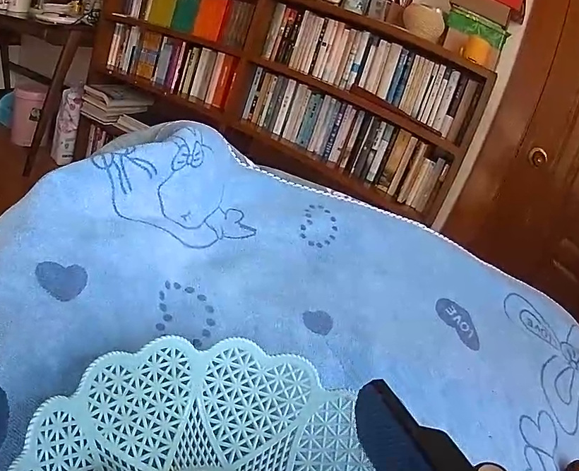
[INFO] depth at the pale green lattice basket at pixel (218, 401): 9.4 in
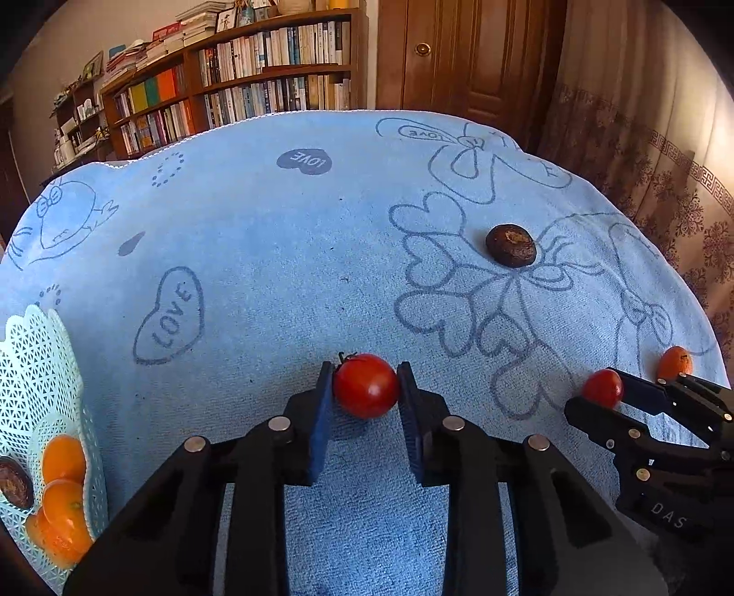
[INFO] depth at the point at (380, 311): 6.6 in
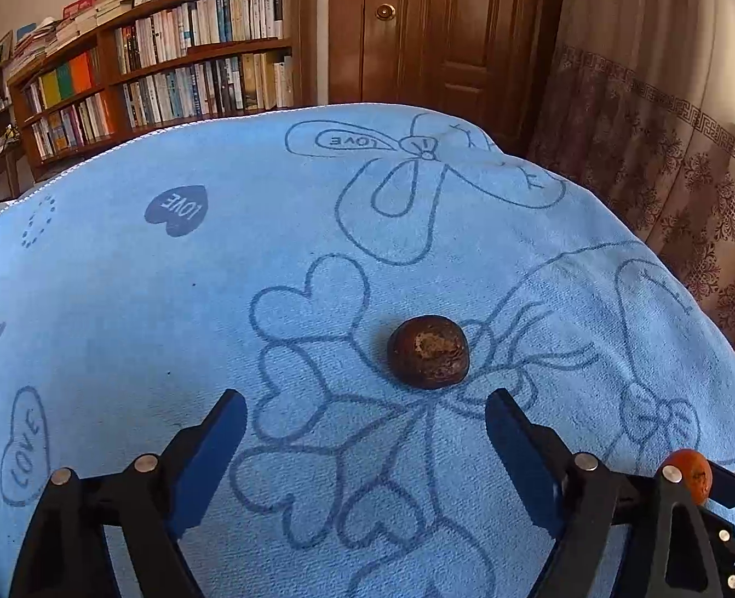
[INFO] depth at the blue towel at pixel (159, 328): 6.9 in
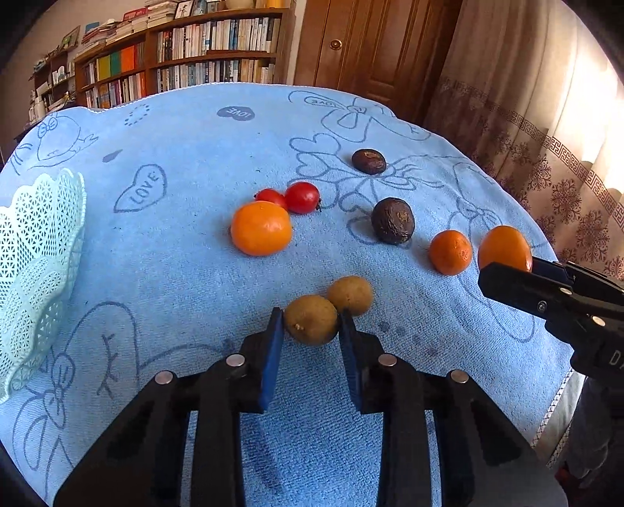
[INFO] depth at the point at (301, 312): 4.5 in
